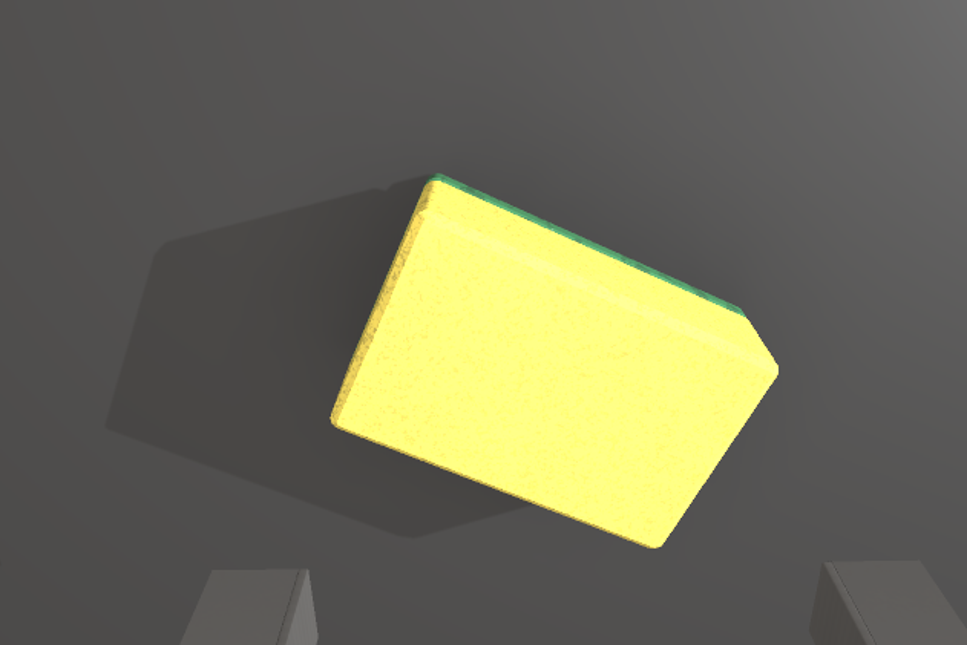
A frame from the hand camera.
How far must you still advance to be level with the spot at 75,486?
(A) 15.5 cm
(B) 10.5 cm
(B) 10.5 cm
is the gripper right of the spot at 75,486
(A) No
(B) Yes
(B) Yes
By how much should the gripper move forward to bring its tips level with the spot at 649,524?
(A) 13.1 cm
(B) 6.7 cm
(B) 6.7 cm
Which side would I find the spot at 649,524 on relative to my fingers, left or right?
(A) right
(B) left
(A) right
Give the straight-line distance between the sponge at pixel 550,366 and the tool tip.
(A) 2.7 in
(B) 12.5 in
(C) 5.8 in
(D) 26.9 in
(A) 2.7 in
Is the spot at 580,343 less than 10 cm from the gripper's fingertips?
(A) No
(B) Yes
(B) Yes
